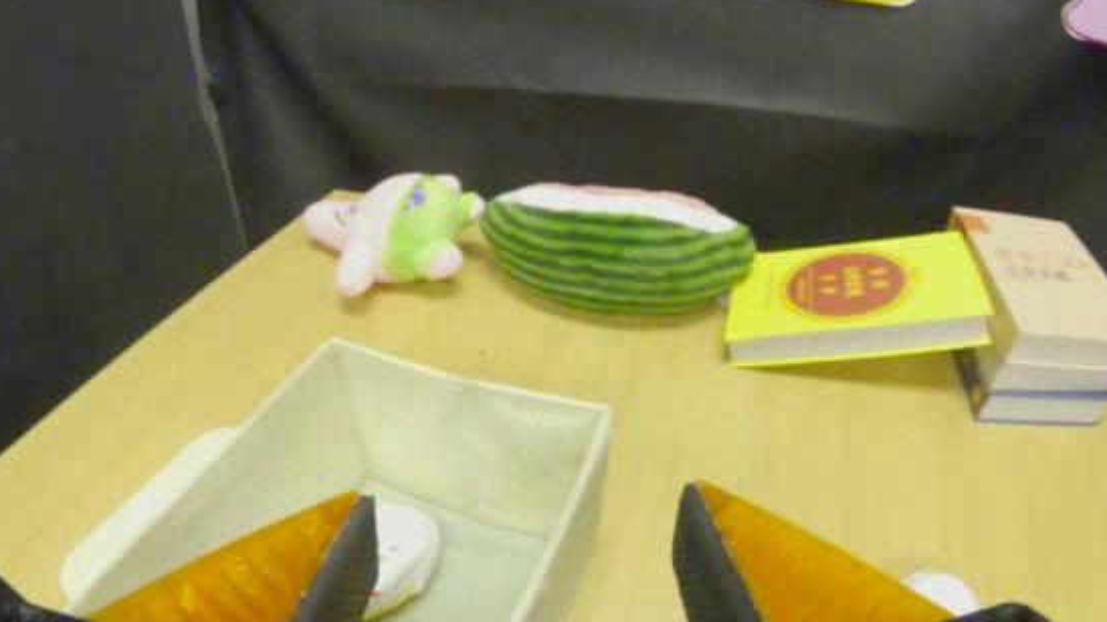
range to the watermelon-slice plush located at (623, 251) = 65.9 centimetres
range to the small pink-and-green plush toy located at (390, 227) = 73.4 centimetres
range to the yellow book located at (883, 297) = 59.7 centimetres
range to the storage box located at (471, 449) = 41.5 centimetres
